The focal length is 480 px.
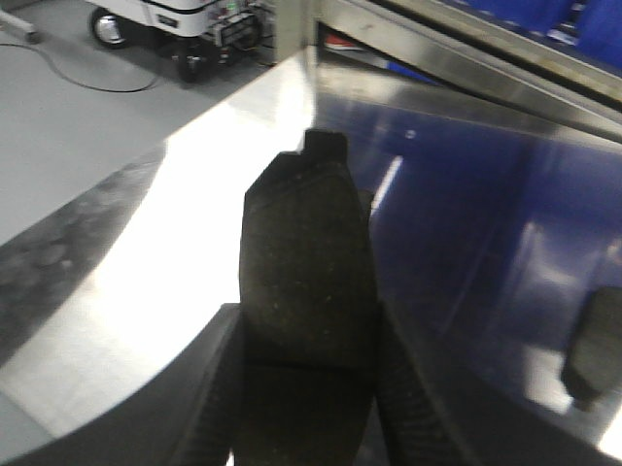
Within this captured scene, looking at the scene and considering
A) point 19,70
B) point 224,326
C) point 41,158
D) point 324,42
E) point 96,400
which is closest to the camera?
point 224,326

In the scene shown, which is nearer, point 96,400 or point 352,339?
point 352,339

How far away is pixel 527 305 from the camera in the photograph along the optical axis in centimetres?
37.5

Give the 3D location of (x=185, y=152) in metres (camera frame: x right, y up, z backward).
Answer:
(-0.131, 0.067, -0.499)

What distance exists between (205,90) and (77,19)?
1.02 meters

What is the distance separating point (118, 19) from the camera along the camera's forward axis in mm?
2258

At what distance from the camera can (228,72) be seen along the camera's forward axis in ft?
7.35

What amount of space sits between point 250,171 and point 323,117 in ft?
0.43

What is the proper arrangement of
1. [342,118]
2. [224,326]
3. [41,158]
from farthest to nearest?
[41,158], [342,118], [224,326]

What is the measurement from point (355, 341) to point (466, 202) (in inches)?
14.83

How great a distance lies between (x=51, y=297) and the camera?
14.11 inches

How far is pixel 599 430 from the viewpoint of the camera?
30.5cm

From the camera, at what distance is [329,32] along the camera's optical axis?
68.5 cm

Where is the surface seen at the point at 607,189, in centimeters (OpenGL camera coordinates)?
(29.4, 2.7, -48.1)

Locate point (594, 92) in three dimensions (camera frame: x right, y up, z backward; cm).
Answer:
(33.7, 14.9, -57.8)

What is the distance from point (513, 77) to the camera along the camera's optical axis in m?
0.57

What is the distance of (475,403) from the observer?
72mm

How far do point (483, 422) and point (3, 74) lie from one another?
258.8 cm

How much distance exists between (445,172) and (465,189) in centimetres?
3.0

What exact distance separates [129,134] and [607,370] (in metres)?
1.84

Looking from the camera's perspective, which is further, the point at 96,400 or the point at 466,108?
the point at 466,108

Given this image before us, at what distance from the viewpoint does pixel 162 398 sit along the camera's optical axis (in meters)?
0.08

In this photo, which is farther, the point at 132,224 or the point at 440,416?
the point at 132,224
